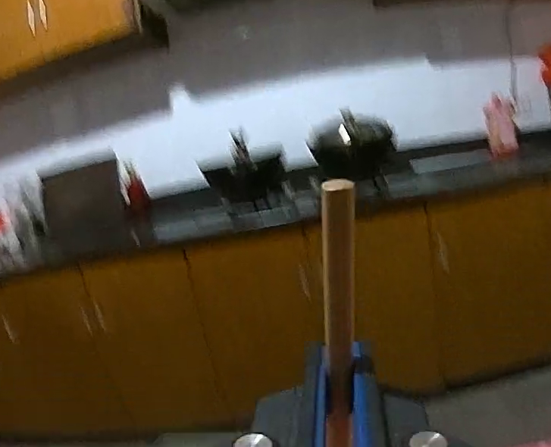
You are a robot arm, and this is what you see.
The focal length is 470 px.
In the comparison between the spot at pixel (x=51, y=407) and the spot at pixel (x=381, y=55), the closer to the camera is the spot at pixel (x=51, y=407).
The range from the camera to the spot at pixel (x=275, y=245) is 1.43 meters.
The distance from the camera to the spot at pixel (x=10, y=83) is 1.72 meters.
The spot at pixel (x=114, y=318) lies at roughly 1.50 meters from the camera.
In camera coordinates, the spot at pixel (x=412, y=325) has a depth of 1.45 meters.
